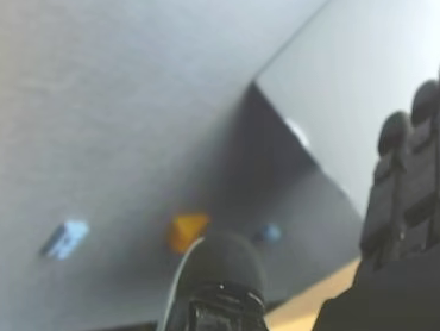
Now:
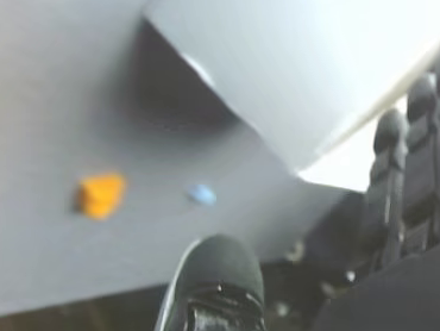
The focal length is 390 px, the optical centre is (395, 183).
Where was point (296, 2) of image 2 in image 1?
[394, 84]
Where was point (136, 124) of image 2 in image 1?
[229, 171]
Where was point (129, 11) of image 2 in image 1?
[243, 79]
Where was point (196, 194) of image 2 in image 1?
[265, 232]
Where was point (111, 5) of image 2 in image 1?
[229, 74]
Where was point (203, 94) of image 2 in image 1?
[289, 146]
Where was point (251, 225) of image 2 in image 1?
[307, 262]
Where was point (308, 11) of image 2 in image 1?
[404, 92]
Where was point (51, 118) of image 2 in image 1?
[162, 166]
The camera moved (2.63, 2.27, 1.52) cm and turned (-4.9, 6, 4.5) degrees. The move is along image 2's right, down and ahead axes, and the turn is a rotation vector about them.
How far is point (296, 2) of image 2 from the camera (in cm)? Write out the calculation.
In image 1: (394, 84)
Lens distortion: small
Corrected for the turn = (394, 84) rotated by (4.9, -6, -4.5) degrees = (343, 49)
Shift in x = 343 - 296 = 47 px
Pixels from centre = 343 - 395 = -52 px
Depth = (focal length * move right - pixels from centre * move ahead) / shift = (390 * 2.63 - (-52) * 1.52) / 47 = (1025.7 - (-79.04)) / 47 = 1104.74 / 47 = 23.5 cm
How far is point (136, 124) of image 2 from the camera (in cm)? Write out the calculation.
In image 1: (229, 171)
Lens distortion: small
Corrected for the turn = (229, 171) rotated by (4.9, -6, -4.5) degrees = (176, 151)
Shift in x = 176 - 136 = 40 px
Pixels from centre = 176 - 395 = -219 px
Depth = (focal length * move right - pixels from centre * move ahead) / shift = (390 * 2.63 - (-219) * 1.52) / 40 = (1025.7 - (-332.88)) / 40 = 1358.58 / 40 = 34.0 cm
